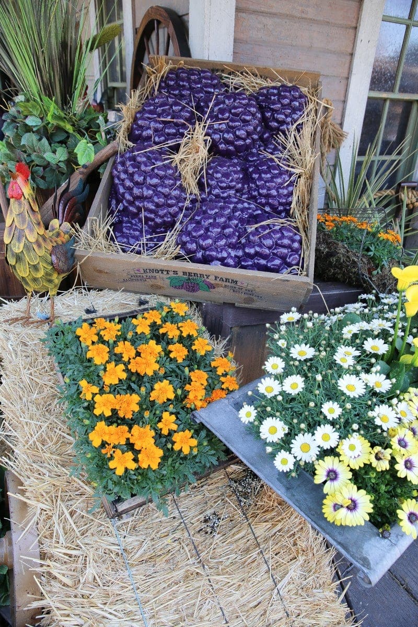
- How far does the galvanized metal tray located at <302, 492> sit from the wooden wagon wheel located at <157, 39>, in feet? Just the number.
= 6.1
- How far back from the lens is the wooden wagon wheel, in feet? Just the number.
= 6.7
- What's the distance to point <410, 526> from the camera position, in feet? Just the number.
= 2.7
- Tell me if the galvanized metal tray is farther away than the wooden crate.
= no
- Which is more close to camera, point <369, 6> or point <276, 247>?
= point <276, 247>
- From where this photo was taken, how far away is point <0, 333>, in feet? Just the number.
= 4.4
